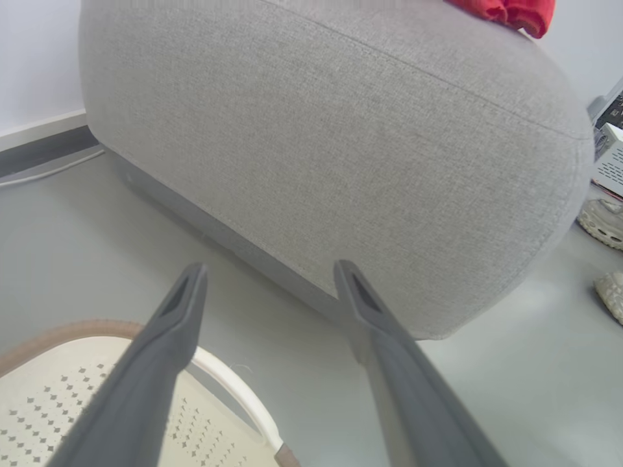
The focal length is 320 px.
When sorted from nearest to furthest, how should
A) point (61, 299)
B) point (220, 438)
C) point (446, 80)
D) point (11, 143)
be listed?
point (220, 438) → point (446, 80) → point (61, 299) → point (11, 143)

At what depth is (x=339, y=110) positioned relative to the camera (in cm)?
25.3

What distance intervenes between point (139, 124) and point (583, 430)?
72.6cm

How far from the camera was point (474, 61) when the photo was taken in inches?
9.75

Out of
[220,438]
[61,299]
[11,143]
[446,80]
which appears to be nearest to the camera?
[220,438]

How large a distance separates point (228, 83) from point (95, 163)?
16.28 inches

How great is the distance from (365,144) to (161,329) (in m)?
0.219

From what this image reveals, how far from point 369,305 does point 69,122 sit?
25.83 inches

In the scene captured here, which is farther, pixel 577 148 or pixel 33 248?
pixel 33 248

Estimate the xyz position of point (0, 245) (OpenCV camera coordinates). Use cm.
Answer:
(-41.5, 1.5, 36.8)

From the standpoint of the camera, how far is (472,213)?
24.6 centimetres

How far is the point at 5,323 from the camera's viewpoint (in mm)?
306

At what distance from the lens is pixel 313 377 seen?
39.6 cm

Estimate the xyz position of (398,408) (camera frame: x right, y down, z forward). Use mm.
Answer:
(18, 36, 64)

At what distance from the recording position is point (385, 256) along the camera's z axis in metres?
0.286

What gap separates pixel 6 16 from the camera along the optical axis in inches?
14.48

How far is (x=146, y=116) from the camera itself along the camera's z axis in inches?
13.38

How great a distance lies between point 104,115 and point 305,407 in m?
0.439

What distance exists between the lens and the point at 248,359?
1.253 ft

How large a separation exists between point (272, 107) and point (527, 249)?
0.235 meters

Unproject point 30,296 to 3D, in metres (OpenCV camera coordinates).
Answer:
(-0.341, 0.077, 0.339)

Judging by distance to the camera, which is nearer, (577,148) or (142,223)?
(577,148)

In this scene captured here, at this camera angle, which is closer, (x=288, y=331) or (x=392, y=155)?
(x=392, y=155)
